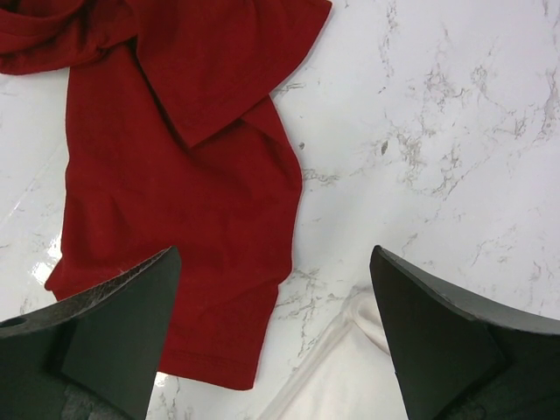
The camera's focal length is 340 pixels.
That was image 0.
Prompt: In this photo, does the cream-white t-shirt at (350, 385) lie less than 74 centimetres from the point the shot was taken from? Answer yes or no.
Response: yes

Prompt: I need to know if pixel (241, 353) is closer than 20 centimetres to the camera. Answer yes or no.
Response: no

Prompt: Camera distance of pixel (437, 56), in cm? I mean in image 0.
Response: 33.3 centimetres

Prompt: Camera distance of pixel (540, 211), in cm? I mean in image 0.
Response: 34.8 centimetres

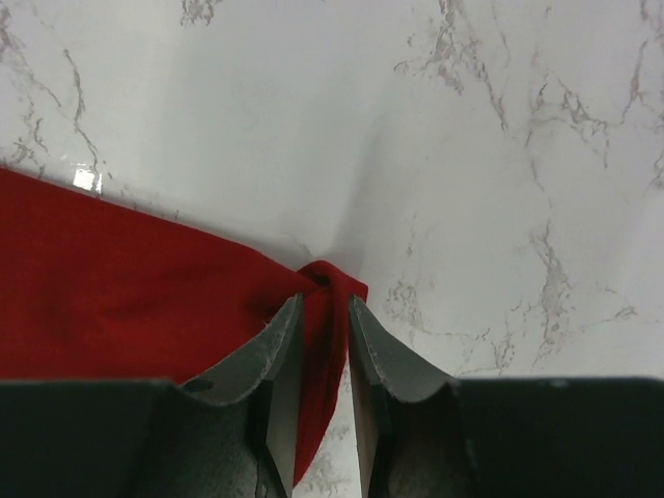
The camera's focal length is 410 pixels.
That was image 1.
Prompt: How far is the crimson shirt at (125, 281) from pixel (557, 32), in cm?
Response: 22.1 centimetres

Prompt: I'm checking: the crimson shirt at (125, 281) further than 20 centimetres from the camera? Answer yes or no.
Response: no

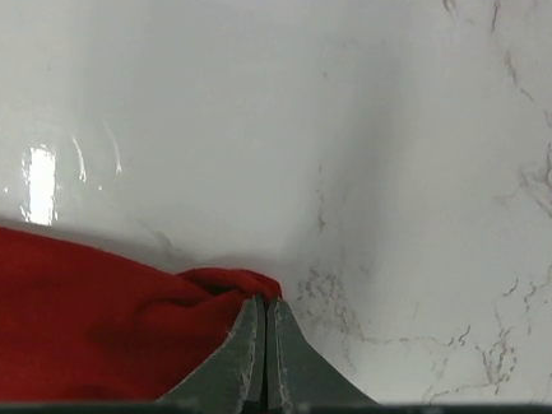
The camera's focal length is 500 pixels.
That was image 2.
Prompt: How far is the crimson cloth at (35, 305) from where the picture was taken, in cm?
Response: 16.3 centimetres

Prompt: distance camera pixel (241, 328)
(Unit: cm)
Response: 11.5 centimetres

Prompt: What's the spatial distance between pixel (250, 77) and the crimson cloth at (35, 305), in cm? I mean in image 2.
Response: 10.2 centimetres

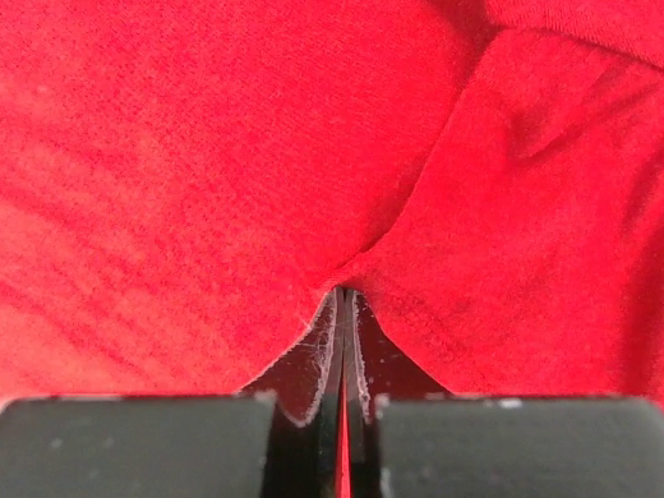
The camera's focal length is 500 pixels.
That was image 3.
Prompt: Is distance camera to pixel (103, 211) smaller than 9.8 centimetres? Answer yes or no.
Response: no

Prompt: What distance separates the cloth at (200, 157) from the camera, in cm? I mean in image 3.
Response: 14.0 centimetres

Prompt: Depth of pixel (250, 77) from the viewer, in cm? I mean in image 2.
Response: 14.7 centimetres

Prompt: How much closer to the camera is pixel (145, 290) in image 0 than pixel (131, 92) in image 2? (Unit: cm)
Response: 3.4 centimetres

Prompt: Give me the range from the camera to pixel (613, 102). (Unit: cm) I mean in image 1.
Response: 19.4 centimetres

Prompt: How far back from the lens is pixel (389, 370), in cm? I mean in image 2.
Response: 16.8 centimetres

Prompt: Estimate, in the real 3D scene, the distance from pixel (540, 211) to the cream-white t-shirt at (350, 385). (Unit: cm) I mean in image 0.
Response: 26.1 centimetres

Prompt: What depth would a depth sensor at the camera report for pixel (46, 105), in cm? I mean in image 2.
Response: 14.6 centimetres

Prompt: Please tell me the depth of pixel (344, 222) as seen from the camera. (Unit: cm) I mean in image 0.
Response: 32.7 centimetres

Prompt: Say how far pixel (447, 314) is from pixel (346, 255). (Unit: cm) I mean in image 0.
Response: 24.5 centimetres

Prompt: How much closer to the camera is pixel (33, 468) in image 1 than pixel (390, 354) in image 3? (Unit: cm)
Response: 6.7 centimetres

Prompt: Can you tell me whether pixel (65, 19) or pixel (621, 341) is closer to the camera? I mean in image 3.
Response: pixel (65, 19)

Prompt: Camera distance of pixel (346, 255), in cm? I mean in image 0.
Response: 32.8 centimetres

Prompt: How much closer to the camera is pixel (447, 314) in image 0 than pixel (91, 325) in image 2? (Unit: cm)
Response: 8.1 centimetres

